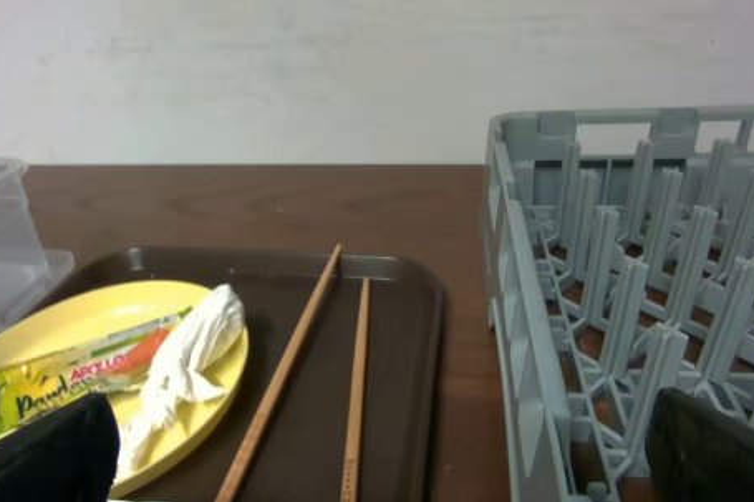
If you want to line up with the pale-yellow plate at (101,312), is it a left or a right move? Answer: Left
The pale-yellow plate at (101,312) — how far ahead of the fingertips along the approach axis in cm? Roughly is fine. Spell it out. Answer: Twenty-five centimetres
